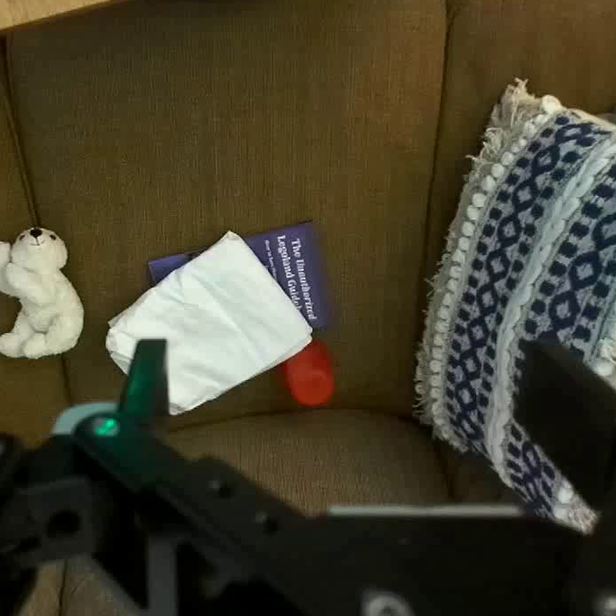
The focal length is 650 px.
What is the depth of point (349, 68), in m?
0.796
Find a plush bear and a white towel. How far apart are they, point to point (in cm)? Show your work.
Plush bear: pixel (24, 261), depth ~ 84.0 cm
White towel: pixel (218, 307), depth ~ 88.0 cm
Gap in the image plane ~ 25.7 cm
Depth gap = 88.0 - 84.0 = 4.0 cm
Total distance = sqrt(gap in the image plane**2 + depth gap**2) = sqrt(25.7**2 + 4.0**2) = 26.0 cm
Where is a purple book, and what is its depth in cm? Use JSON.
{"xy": [286, 247], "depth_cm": 87.5}
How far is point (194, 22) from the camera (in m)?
0.774
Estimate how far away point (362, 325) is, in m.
0.925
